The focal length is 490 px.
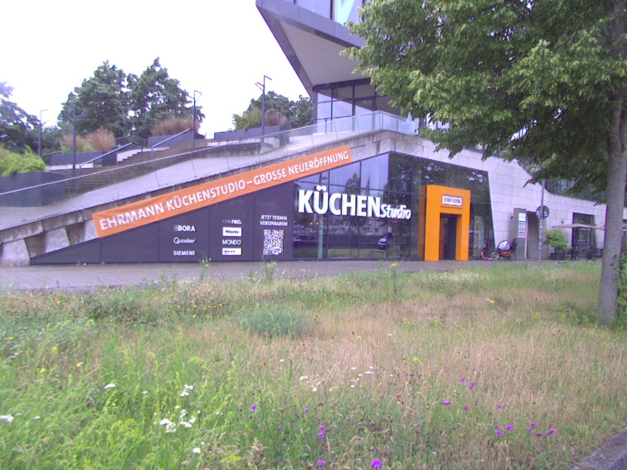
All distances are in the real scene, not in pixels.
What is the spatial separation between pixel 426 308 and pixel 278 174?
13.0 meters

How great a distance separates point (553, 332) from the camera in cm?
638

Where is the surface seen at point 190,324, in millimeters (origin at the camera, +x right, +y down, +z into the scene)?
(-1592, 1119, 6311)

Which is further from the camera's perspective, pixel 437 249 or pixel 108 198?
pixel 437 249

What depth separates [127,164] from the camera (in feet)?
79.2

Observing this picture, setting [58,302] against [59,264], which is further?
[59,264]

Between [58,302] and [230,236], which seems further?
[230,236]

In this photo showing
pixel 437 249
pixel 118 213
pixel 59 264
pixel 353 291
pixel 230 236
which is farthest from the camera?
pixel 437 249

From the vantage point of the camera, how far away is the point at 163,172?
21040 mm

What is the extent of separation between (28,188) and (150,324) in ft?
37.6

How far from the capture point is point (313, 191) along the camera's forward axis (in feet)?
71.4

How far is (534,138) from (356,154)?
50.1 ft

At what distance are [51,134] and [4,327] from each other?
43.1m

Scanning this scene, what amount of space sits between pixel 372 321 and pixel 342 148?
16.8m

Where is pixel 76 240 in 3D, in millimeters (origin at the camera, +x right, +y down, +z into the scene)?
(-7579, 183, 15498)

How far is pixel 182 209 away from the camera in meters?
17.8

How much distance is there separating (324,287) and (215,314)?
3198mm

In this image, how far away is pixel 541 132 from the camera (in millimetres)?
9376

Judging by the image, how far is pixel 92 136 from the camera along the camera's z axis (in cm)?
2432

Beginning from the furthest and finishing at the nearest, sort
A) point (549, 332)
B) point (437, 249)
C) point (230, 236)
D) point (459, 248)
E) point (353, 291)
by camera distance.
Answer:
point (459, 248) → point (437, 249) → point (230, 236) → point (353, 291) → point (549, 332)

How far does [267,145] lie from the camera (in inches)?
901

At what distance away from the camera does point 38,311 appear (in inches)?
219

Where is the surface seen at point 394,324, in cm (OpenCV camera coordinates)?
(112, 120, 689)
